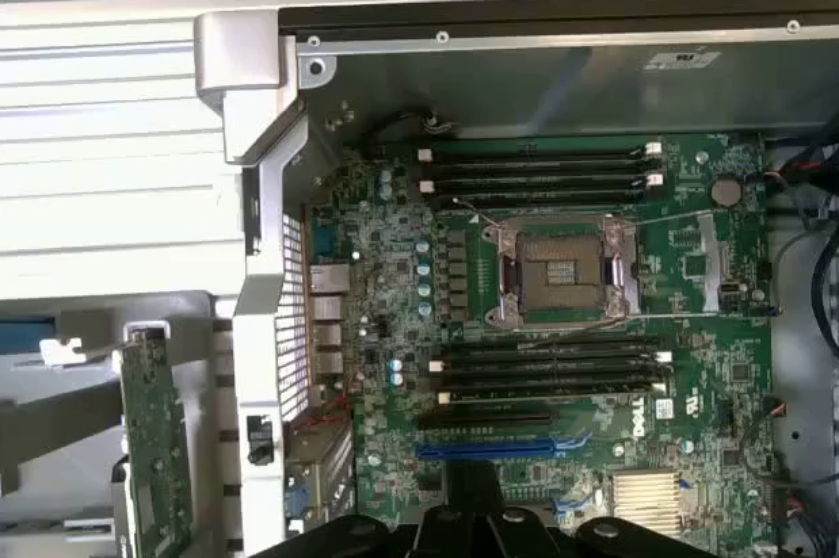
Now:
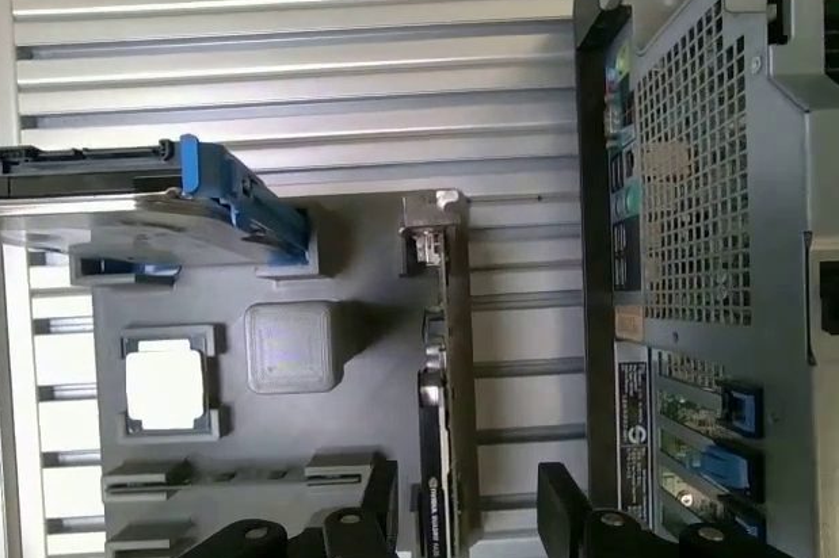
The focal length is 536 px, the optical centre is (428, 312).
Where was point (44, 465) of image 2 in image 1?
out of view
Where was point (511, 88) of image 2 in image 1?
hidden
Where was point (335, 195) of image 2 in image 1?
[102, 297]
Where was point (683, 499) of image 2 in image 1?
hidden
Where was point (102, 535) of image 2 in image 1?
out of view
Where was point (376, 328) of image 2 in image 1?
hidden
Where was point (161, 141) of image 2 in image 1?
out of view
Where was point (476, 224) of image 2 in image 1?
[219, 318]
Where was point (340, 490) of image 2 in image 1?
[96, 539]
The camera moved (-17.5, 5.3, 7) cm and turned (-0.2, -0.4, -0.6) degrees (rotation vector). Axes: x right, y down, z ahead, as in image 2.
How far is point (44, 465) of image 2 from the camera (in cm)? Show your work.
In image 1: out of view, so can't triangulate
Depth by eye ≈ 31.4 cm
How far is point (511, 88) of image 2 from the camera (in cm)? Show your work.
In image 1: hidden, so can't triangulate
Depth by eye ≈ 30.9 cm
